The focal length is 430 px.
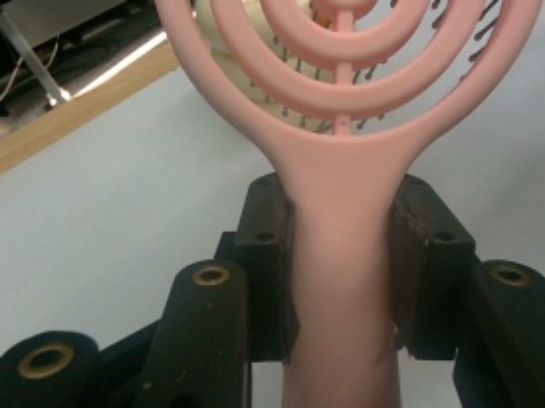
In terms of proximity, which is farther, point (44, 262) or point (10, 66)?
point (10, 66)

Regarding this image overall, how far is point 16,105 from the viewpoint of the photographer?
1637 mm

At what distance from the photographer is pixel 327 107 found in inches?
2.87

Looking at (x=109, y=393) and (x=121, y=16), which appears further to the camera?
(x=121, y=16)

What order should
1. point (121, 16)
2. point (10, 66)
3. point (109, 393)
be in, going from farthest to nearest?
point (121, 16) > point (10, 66) > point (109, 393)

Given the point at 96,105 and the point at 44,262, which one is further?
the point at 96,105

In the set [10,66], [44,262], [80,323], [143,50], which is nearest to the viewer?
[80,323]

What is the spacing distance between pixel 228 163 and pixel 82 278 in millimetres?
119

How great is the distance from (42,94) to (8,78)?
4.69 inches

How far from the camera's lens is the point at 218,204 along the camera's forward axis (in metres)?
0.282

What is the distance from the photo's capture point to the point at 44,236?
300 millimetres

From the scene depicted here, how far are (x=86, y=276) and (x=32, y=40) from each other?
153.1 centimetres

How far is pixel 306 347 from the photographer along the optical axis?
0.081 m

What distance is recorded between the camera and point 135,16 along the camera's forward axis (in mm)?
2015

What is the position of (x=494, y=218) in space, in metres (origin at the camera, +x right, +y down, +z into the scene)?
(0.122, 0.008, 0.229)

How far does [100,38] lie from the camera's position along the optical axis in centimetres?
193.7

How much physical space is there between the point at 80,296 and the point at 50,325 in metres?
0.021

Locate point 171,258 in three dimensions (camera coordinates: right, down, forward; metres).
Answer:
(-0.060, 0.033, 0.261)

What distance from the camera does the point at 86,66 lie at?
5.887 feet

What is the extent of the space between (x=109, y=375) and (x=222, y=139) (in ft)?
0.885

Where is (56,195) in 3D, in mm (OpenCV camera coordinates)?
(-160, -7, 326)

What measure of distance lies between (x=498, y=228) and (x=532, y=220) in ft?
0.060

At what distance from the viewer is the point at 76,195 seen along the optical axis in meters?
0.320
